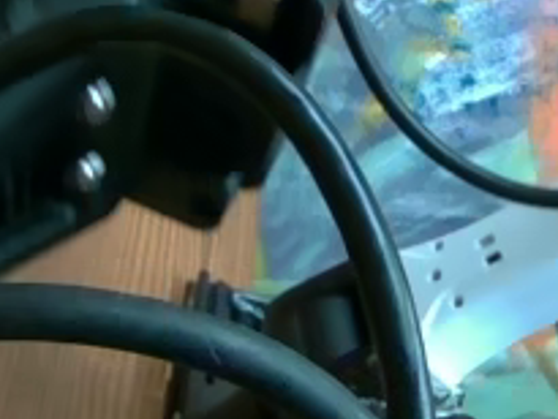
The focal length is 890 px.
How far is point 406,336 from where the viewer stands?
9.4cm

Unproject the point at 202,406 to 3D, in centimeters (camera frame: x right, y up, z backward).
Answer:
(-4.1, -11.3, -53.6)

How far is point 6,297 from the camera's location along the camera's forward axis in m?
0.088

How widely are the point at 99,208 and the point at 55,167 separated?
0.068ft

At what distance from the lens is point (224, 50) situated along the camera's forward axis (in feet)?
0.344

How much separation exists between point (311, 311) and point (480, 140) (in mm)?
667

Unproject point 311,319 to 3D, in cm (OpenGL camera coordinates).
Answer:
(1.8, -5.4, -44.6)

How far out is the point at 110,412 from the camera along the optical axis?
53.4cm

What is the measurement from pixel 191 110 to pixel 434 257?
0.268 m

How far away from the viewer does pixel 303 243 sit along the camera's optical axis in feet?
3.841

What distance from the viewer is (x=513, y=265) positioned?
413mm

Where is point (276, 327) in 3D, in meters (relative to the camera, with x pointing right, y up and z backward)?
(0.001, -0.060, -0.464)

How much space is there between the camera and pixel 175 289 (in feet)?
2.090

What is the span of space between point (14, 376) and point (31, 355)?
2.0cm

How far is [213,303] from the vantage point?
622 millimetres

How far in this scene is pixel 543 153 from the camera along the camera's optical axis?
1067 mm
